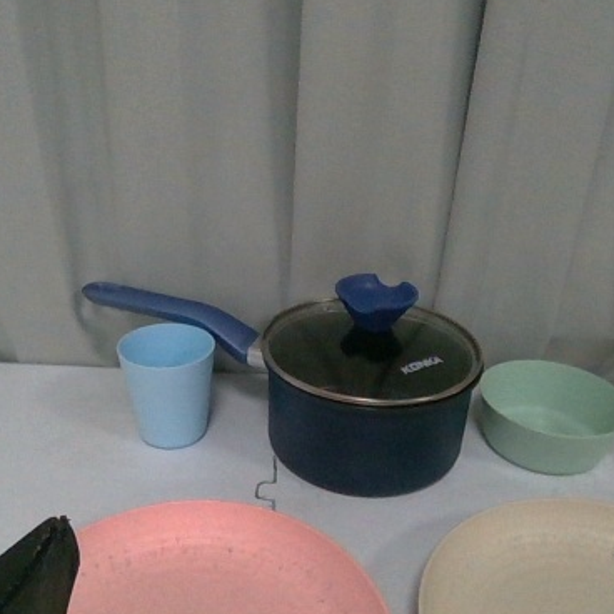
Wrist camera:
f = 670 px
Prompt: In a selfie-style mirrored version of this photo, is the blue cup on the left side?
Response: no

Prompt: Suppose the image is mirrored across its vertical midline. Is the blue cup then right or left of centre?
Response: right

